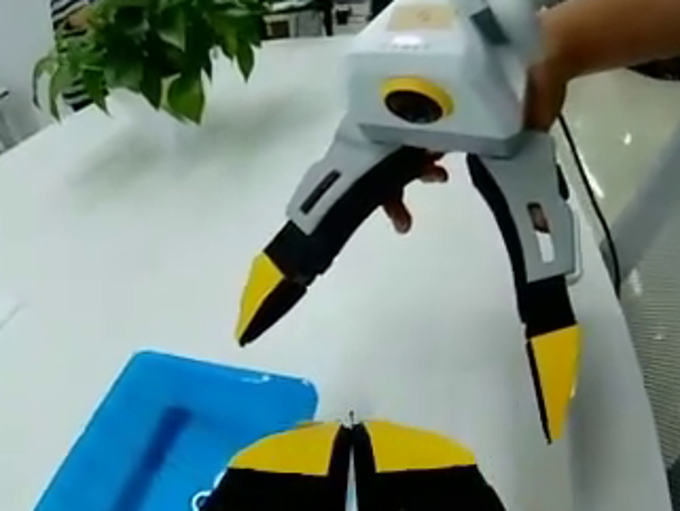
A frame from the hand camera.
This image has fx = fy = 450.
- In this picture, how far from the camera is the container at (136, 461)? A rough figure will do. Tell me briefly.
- 24 centimetres.
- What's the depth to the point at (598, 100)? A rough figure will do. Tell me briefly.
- The depth is 315 centimetres.
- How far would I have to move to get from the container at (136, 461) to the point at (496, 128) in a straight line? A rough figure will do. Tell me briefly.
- roughly 27 centimetres
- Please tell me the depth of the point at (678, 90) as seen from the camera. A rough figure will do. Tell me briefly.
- It's roughly 341 centimetres from the lens.
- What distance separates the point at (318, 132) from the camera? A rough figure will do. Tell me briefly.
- Approximately 72 centimetres.
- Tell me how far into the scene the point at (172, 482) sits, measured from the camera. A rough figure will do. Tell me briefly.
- Estimated at 24 centimetres.
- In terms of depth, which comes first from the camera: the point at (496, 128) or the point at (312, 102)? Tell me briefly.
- The point at (496, 128) sits closer.
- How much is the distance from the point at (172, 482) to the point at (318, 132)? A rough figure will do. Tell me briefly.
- Just about 59 centimetres.
